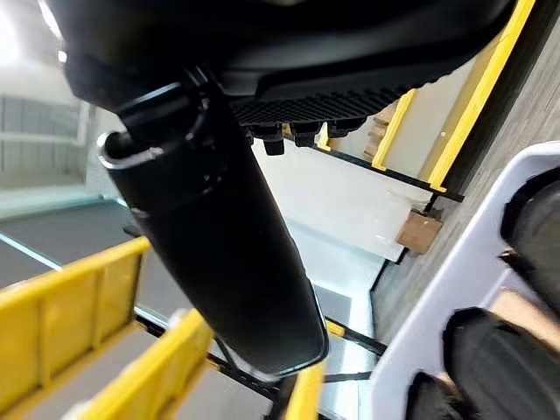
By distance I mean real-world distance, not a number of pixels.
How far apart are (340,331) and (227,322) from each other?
96.0cm

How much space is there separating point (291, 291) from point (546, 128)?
4.888ft

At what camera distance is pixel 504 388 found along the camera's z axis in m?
0.290

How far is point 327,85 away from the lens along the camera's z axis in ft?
0.202

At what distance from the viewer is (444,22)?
5.0 cm

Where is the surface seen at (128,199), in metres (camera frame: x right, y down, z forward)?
(-0.035, -0.004, 0.062)

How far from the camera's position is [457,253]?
446mm

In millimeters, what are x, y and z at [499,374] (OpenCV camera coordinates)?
(253, 181, 304)

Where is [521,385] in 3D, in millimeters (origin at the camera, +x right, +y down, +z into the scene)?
(253, 176, 273)

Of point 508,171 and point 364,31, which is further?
point 508,171

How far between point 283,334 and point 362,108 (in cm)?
7.4

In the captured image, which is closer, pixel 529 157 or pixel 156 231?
pixel 156 231

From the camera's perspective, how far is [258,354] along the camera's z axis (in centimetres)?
8.9

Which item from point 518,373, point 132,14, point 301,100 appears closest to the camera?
point 132,14

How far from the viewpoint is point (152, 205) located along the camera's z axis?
0.202 ft

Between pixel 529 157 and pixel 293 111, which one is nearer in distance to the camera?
pixel 293 111

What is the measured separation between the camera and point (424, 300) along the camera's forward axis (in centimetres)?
47.8

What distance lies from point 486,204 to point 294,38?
1.604 ft

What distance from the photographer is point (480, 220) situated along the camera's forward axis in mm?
422

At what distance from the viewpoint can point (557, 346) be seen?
261mm

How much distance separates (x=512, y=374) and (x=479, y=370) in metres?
0.053

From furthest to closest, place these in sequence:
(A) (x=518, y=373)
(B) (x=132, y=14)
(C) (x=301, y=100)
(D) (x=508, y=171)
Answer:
1. (D) (x=508, y=171)
2. (A) (x=518, y=373)
3. (C) (x=301, y=100)
4. (B) (x=132, y=14)

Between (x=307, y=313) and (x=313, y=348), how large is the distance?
0.061ft
